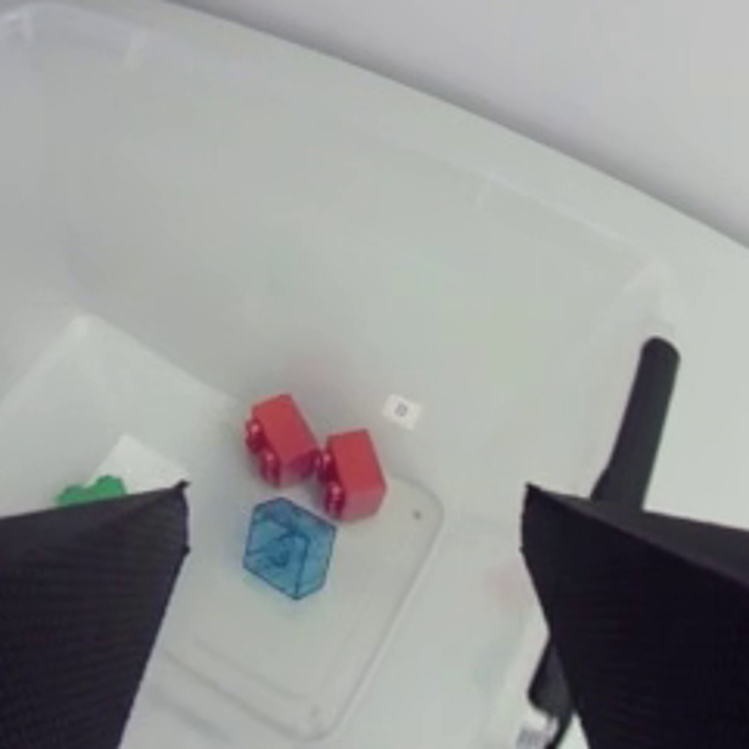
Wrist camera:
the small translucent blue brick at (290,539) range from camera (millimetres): 282
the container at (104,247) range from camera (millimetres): 327
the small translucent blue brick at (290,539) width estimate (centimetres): 4
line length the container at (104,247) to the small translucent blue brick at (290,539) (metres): 0.16
